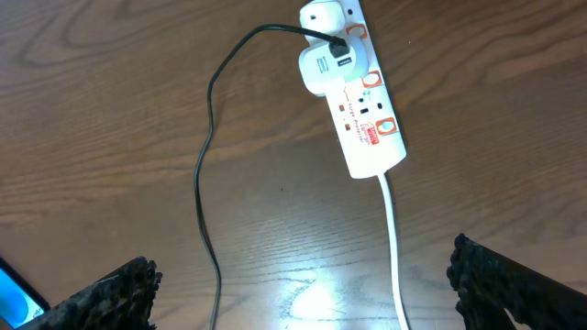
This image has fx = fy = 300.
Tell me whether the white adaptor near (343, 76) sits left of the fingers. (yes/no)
No.
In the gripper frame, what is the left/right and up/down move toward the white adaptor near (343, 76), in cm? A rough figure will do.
The sideways and vertical offset from the gripper's axis to the white adaptor near (343, 76) is 5 cm right and 3 cm up.
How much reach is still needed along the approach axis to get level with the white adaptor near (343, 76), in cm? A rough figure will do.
Along the gripper's pointing direction, the white adaptor near (343, 76) lies ahead of the fingertips by 24 cm.
